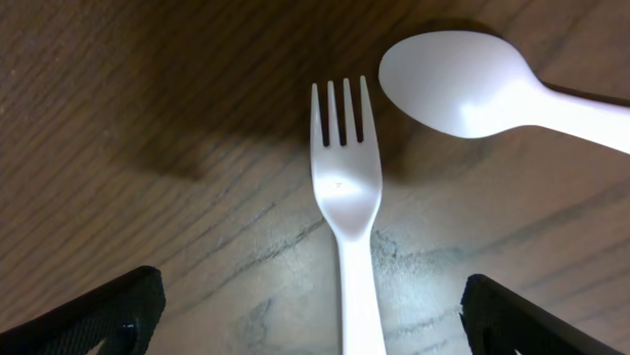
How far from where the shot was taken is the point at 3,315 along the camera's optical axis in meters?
0.15

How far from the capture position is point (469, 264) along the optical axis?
13.5 cm

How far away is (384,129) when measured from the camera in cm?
12.1

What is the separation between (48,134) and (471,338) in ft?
0.53

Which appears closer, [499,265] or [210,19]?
[210,19]

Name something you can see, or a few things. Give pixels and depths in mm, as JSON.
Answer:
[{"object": "white fork", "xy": [346, 192], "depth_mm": 124}]

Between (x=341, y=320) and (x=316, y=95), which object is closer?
(x=316, y=95)

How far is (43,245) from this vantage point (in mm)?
138

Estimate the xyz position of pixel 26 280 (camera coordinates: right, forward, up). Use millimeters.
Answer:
(-128, 143, -46)

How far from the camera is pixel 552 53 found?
0.369ft

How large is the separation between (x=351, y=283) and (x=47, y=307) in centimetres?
13.7

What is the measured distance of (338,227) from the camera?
0.13 meters

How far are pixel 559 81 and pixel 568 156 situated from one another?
2.8cm

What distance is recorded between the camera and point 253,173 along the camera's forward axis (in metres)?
0.13

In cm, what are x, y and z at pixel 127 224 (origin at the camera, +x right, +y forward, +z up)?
(-7.7, 13.4, -1.9)

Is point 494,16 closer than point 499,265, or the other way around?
point 494,16

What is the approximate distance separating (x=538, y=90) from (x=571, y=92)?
0.041ft

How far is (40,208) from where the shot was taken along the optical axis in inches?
5.25
